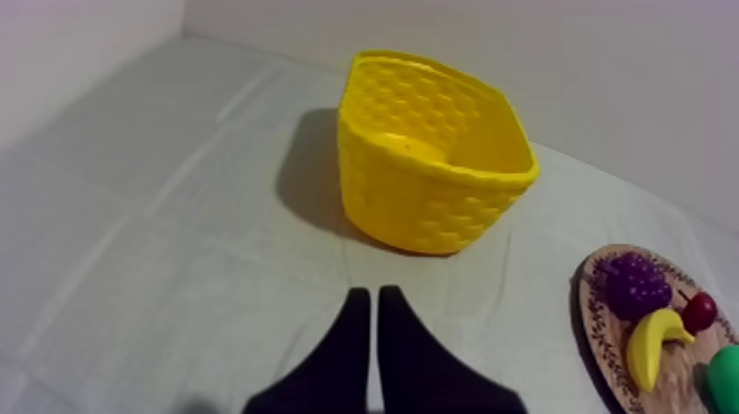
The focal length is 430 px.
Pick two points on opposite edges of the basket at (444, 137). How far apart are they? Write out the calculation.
Real size ≈ 16.7 cm
Edges: (338, 131), (526, 188)
Size in the image = √((526 - 338)² + (188 - 131)²) = 196 px
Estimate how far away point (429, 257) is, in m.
0.41
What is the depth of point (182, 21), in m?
0.64
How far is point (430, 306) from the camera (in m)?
0.37
